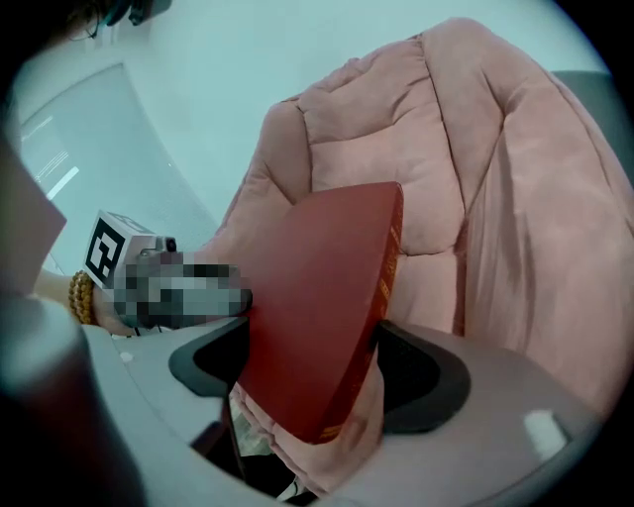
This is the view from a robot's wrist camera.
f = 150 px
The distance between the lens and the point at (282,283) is 4.2 in.
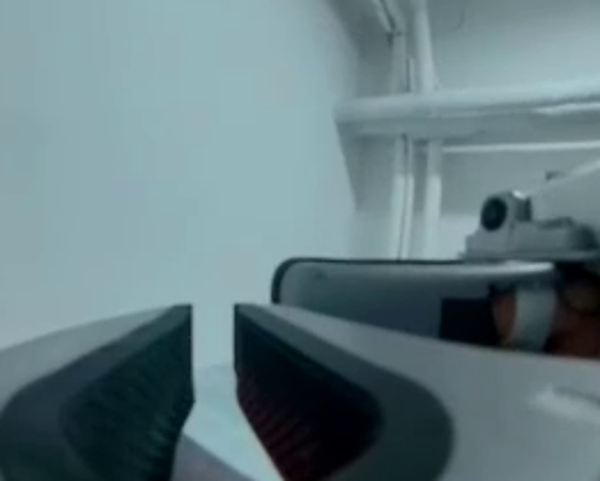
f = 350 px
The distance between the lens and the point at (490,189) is 78.5 in.
